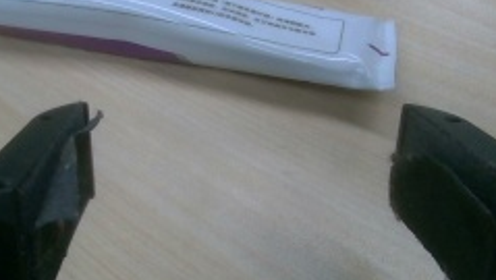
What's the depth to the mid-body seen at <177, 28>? 162 mm
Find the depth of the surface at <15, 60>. 192 mm
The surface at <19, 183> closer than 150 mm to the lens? yes
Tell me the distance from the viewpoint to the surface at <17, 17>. 178 mm
